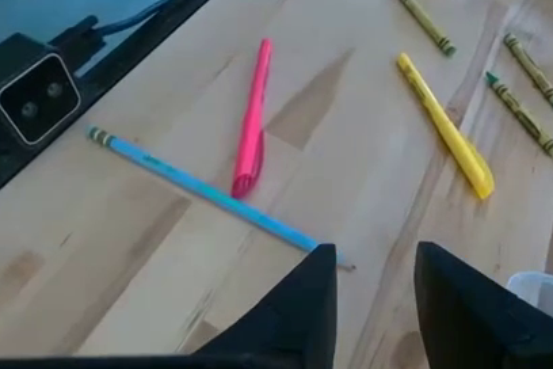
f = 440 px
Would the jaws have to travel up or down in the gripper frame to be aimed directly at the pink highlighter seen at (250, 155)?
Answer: down
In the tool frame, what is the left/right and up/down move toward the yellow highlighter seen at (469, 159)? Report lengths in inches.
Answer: right: 3.5 inches; down: 1.4 inches
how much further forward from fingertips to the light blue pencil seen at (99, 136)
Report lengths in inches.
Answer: around 6.9 inches
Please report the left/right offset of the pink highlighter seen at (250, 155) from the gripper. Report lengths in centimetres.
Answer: left: 6.3 centimetres
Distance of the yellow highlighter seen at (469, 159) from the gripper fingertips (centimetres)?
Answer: around 23.0 centimetres
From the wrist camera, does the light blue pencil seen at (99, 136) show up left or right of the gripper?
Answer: left
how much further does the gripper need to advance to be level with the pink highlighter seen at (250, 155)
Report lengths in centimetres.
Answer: around 17.6 centimetres
